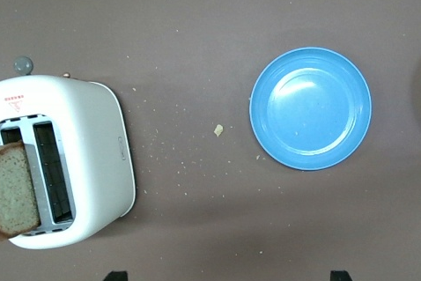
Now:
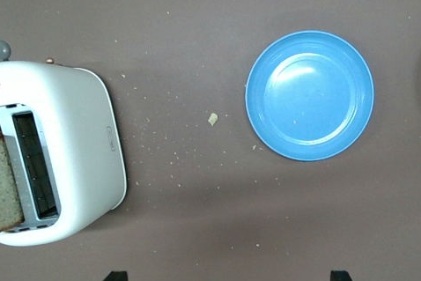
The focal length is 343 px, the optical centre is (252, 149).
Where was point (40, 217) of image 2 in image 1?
[56, 221]
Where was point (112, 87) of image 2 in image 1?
[123, 100]
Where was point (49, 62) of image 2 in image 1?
[66, 76]
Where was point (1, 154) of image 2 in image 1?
[21, 161]
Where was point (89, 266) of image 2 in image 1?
[97, 272]
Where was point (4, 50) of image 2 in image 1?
[27, 65]
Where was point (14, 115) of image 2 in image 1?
[34, 125]
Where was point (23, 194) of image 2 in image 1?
[40, 199]
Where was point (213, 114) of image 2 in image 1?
[219, 126]
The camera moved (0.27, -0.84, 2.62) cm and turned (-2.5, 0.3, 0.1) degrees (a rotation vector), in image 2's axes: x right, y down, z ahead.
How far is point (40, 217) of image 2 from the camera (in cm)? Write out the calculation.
Match in image 1: (56, 221)
Lens distortion: small
Corrected for the turn = (56, 221) rotated by (2.5, -0.3, -0.1) degrees = (55, 206)
Shift in x = 55 - 40 = 15 px
Pixels from centre = 55 - 252 = -197 px
Depth = (focal length · move right - pixels from centre · move ahead) / shift = (343 · 0.27 - (-197) · 2.62) / 15 = (92.61 - (-516.14)) / 15 = 608.75 / 15 = 40.6 cm
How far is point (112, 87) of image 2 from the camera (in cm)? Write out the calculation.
Match in image 1: (123, 100)
Lens distortion: small
Corrected for the turn = (123, 100) rotated by (2.5, -0.3, -0.1) degrees = (120, 85)
Shift in x = 120 - 112 = 8 px, too small to triangulate
Depth ≈ 54.5 cm
